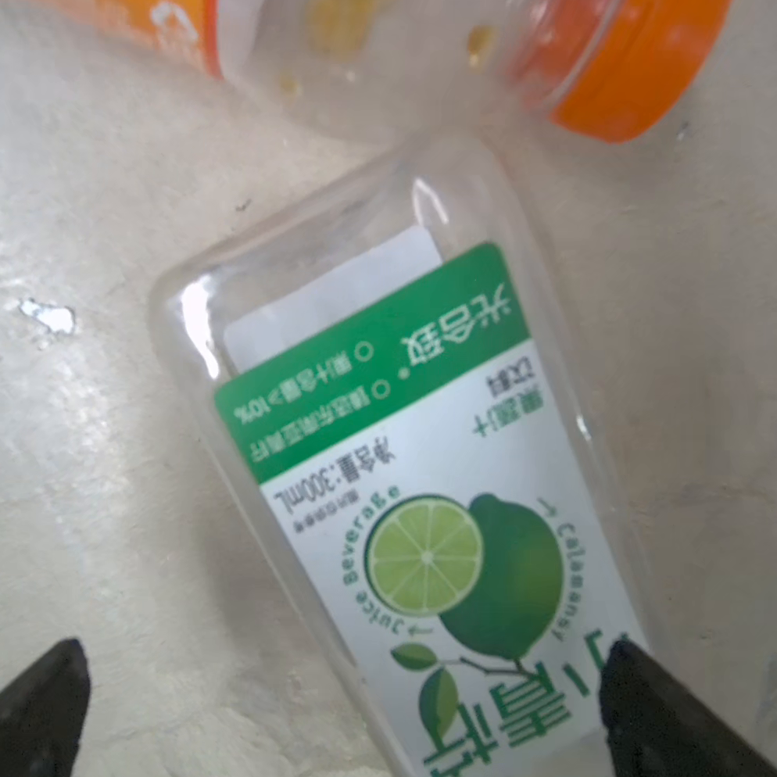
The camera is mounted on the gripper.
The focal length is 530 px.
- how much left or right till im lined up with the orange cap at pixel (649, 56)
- 4.9cm right
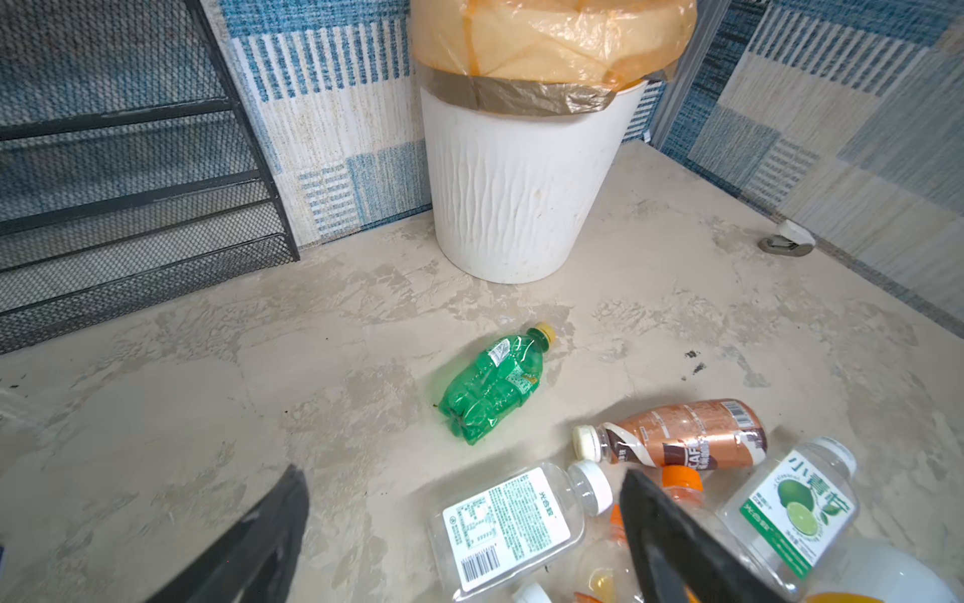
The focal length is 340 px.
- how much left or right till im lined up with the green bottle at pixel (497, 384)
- 3.8cm right
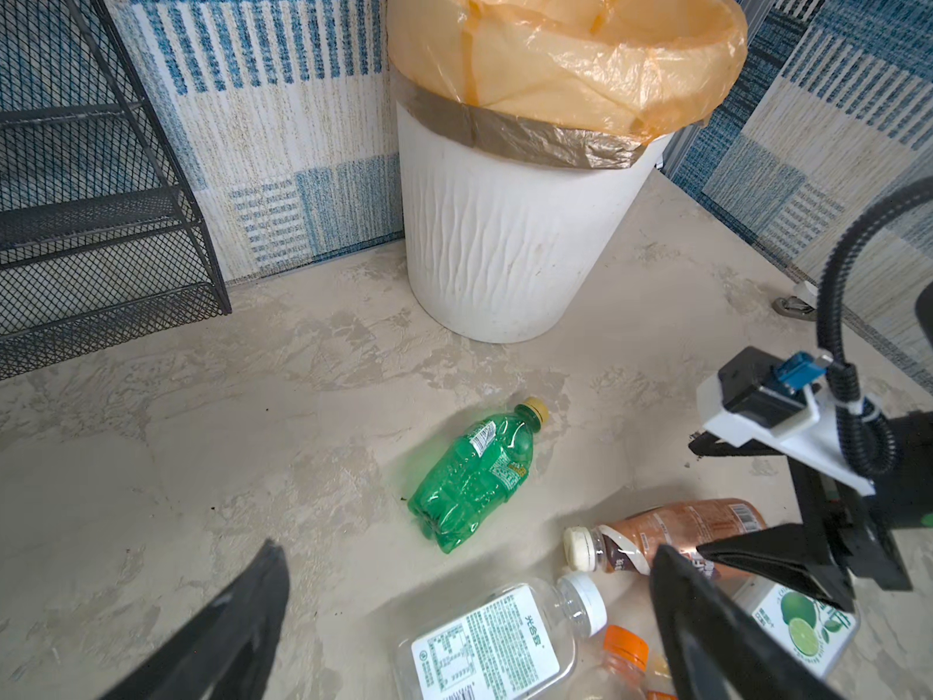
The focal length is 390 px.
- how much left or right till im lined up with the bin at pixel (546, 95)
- 5.0cm right
